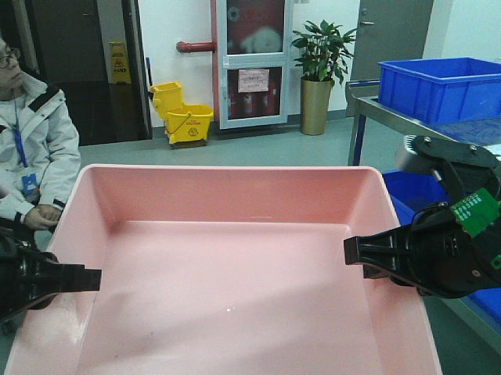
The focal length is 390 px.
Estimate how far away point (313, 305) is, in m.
0.420
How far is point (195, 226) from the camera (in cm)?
48.2
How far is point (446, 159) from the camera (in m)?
0.300
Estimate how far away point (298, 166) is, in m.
0.418
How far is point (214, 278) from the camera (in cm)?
43.8
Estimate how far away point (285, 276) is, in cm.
44.1
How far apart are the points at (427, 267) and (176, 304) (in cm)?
25.7
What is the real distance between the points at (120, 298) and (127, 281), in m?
0.020
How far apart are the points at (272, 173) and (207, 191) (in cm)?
7.8
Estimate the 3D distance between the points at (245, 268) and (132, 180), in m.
0.162
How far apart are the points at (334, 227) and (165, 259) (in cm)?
21.1
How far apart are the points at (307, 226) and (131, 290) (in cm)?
22.2
